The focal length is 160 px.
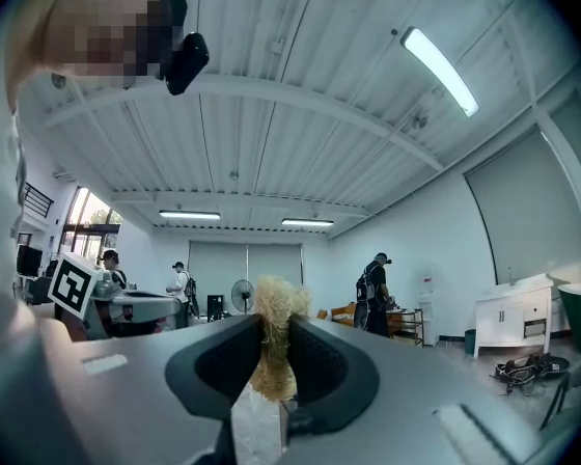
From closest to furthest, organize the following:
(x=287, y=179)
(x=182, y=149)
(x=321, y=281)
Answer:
(x=182, y=149) < (x=287, y=179) < (x=321, y=281)

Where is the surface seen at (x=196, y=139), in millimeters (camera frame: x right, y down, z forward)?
(-1083, -1113, 1497)

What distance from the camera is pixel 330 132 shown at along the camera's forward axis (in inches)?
64.66

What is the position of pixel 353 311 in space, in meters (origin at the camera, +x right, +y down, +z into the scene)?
(1.605, 1.974, 3.552)

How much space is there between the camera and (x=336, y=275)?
188.45 inches

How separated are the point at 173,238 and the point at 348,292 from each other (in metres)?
5.322

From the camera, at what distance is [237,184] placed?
2427mm

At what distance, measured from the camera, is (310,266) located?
4.756 meters

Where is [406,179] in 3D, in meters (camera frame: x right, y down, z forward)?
(2.139, -0.985, 2.486)

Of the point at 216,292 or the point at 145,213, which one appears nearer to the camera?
the point at 145,213

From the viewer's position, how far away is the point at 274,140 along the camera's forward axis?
1707 mm

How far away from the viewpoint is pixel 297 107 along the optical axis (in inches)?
52.17

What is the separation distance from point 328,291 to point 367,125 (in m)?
4.380

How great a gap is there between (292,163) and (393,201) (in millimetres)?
2211

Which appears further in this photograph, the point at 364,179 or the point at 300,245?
the point at 300,245

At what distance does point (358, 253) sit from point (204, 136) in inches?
161.06

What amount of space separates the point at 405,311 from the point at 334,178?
2415mm

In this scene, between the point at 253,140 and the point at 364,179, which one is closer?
the point at 253,140

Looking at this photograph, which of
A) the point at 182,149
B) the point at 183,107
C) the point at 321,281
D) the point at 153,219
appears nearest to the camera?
the point at 183,107

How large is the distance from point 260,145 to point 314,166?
84.8cm

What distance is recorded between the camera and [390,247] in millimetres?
3075

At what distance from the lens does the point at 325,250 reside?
505.0cm

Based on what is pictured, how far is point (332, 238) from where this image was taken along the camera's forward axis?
201.02 inches
